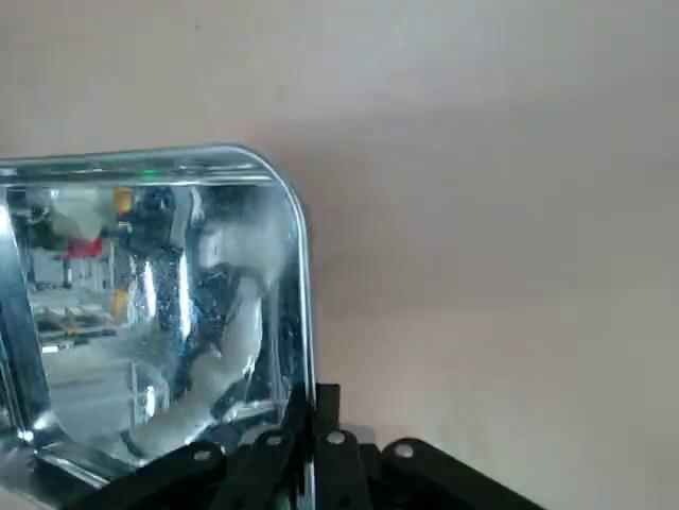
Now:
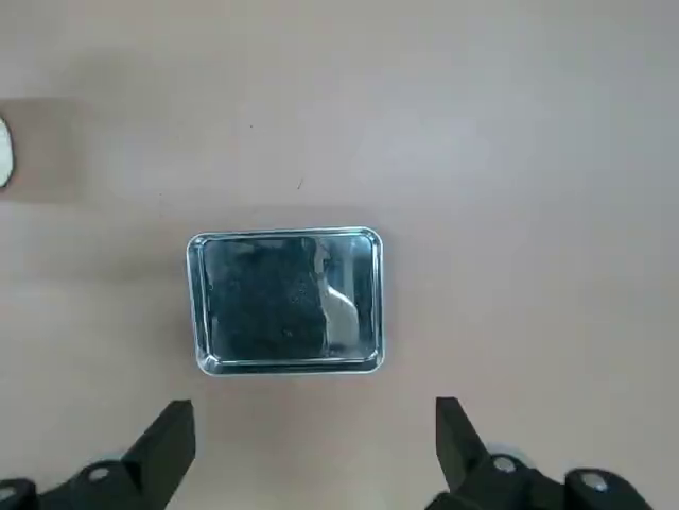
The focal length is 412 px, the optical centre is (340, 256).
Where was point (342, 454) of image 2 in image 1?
[378, 413]
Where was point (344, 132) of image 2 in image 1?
[327, 13]
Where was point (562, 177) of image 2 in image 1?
[636, 37]
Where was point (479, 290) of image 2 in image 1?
[525, 207]
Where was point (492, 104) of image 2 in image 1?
out of view
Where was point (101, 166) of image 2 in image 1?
out of view
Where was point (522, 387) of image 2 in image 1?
[579, 312]
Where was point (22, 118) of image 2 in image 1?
out of view
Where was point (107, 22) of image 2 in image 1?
out of view
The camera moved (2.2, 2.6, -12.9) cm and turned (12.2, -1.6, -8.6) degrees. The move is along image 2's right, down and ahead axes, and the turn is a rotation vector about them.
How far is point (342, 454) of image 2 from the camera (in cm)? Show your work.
In image 1: (378, 413)
Lens distortion: small
Without the rotation = (378, 413) rotated by (-12.2, 1.6, 8.6) degrees = (361, 530)
Disparity in y = 530 - 454 = 76 px
Pixels from centre = 530 - 256 = 274 px
Depth = (focal length * move down - pixels from centre * move ahead) / disparity = (412 * 2.6 - 274 * (-12.9)) / 76 = (1071.2 - (-3534.6)) / 76 = 4605.8 / 76 = 60.6 cm
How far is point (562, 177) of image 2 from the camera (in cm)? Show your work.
In image 1: (636, 37)
Lens distortion: small
Without the rotation = (636, 37) rotated by (-12.2, 1.6, 8.6) degrees = (653, 179)
Disparity in x = 653 - 562 = 91 px
Pixels from centre = 653 - 340 = 313 px
Depth = (focal length * move right - pixels from centre * move ahead) / disparity = (412 * 2.2 - 313 * (-12.9)) / 91 = (906.4 - (-4037.7)) / 91 = 4944.1 / 91 = 54.3 cm
